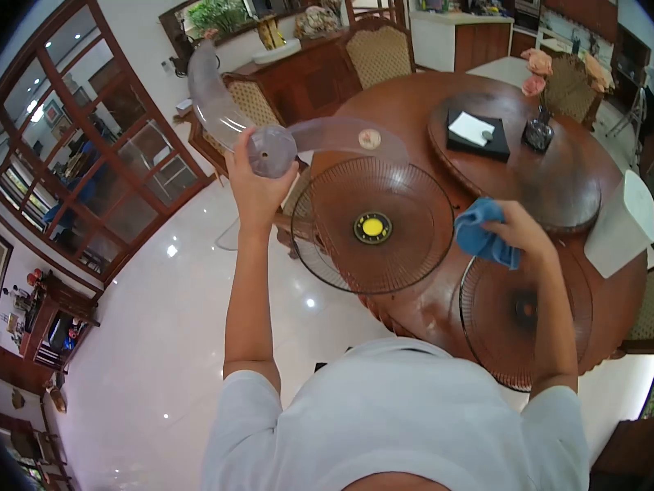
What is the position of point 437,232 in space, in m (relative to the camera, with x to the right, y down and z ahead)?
(0.304, -0.036, 0.646)

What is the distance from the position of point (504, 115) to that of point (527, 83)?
30.7cm

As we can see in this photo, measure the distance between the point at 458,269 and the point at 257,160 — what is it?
54.3 centimetres

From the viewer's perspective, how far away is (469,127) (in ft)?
2.277

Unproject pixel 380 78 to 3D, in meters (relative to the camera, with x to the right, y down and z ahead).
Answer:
(0.317, -1.034, 1.288)

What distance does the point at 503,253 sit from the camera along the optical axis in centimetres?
33.2

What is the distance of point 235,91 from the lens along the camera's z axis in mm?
937

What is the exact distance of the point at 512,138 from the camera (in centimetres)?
65.9

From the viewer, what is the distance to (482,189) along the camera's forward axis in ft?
2.010

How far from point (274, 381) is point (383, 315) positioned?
1.110ft

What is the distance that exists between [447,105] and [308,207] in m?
0.713

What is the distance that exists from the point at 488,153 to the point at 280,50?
1.832m

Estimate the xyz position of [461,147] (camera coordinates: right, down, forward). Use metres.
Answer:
(0.434, -0.321, 0.694)

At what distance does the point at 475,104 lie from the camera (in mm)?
816

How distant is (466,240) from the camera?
0.375 meters

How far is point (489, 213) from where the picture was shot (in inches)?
11.92

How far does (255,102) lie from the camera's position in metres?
1.040
